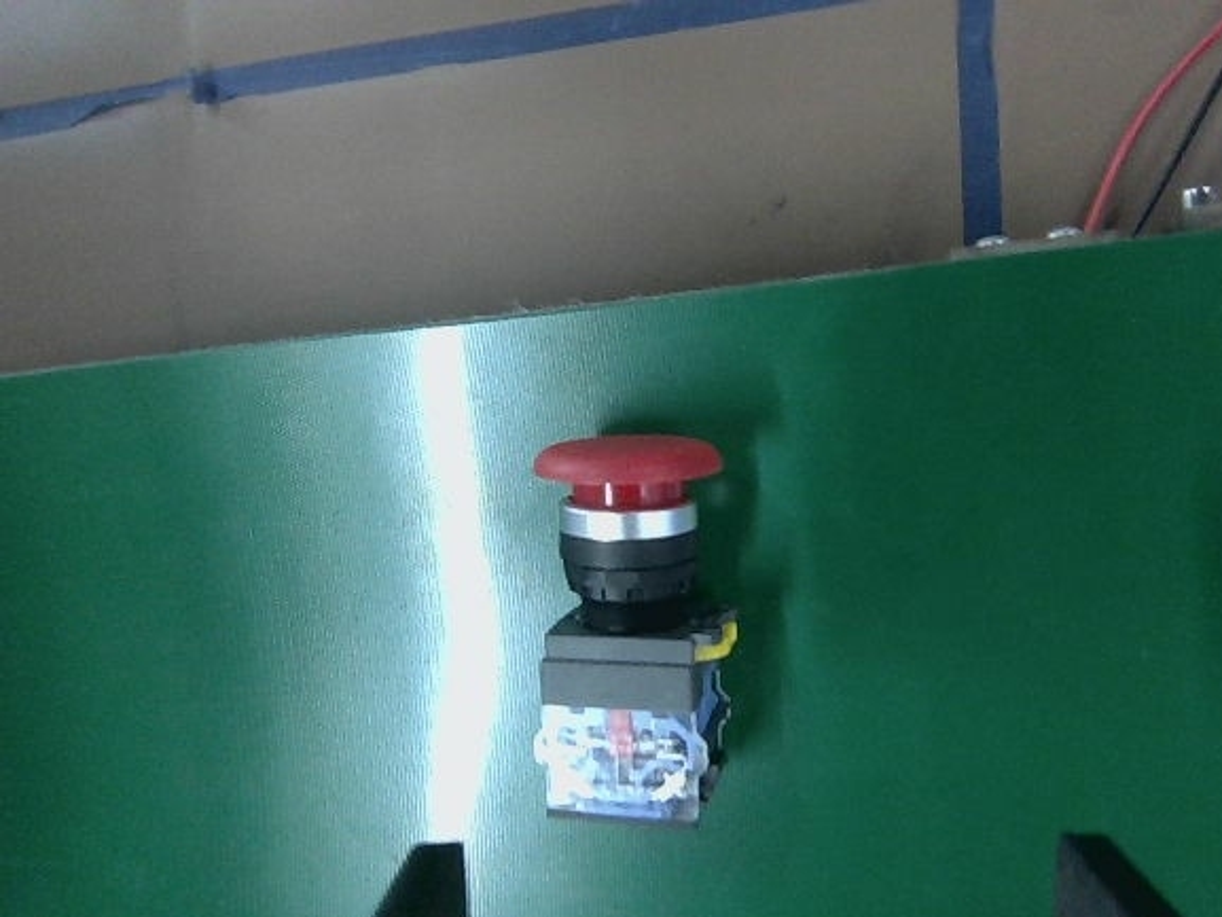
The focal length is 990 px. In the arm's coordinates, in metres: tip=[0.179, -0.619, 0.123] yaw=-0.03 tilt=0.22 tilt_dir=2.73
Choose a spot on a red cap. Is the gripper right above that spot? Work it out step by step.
Red cap: at (619, 471)
Where the gripper would land: (794, 752)
Offset right in the picture ≈ -0.031 m
Offset up in the picture ≈ 0.065 m
Picture right, in the arm's axes = (cos(yaw), sin(yaw)) = (cos(-0.03), sin(-0.03)) = (1.000, -0.030)
Picture up, in the arm's axes = (-sin(yaw), cos(yaw)) = (0.030, 1.000)
Move = offset right × picture right + offset up × picture up = -0.031 × (1.000, -0.030) + 0.065 × (0.030, 1.000) = (-0.029, 0.066) m
Goal = tip + move = (0.179, -0.619) + (-0.029, 0.066) = (0.150, -0.553) m
Distance to move = √((-0.029)² + 0.066²) = 0.072 m
Lined up (within 0.02 m)? 0.072 ≥ 0.02, so no
